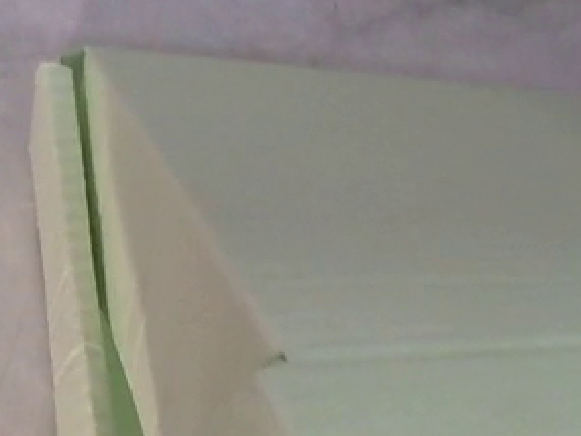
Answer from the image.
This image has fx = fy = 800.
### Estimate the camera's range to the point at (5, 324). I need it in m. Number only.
0.173

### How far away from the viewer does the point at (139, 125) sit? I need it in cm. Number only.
13.1

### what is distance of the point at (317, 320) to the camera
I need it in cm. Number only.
8.5

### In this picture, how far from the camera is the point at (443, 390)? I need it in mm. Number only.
78

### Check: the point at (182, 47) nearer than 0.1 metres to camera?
No.

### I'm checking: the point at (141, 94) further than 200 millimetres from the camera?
No.

